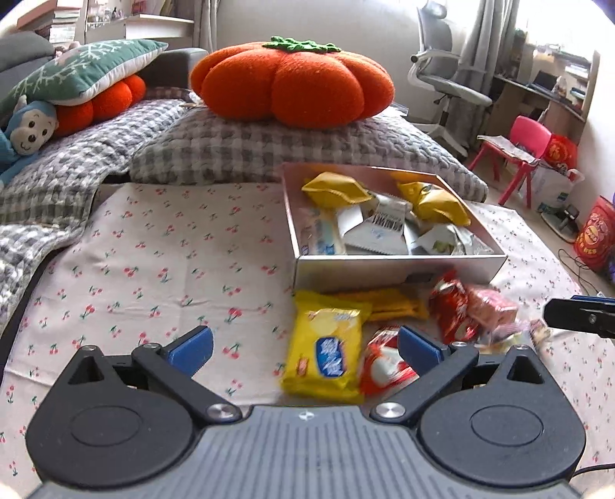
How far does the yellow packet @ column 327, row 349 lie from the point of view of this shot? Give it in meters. I'd say 0.207m.
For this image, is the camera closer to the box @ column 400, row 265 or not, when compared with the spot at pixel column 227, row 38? Yep.
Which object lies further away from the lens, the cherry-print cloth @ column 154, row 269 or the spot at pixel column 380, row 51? The spot at pixel column 380, row 51, by depth.
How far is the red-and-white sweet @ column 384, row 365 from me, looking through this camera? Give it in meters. It's 0.192m away.
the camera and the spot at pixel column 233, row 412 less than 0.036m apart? Nope.
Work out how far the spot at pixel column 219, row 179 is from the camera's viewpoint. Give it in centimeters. The camera is 40.3cm from the spot at pixel column 219, row 179.
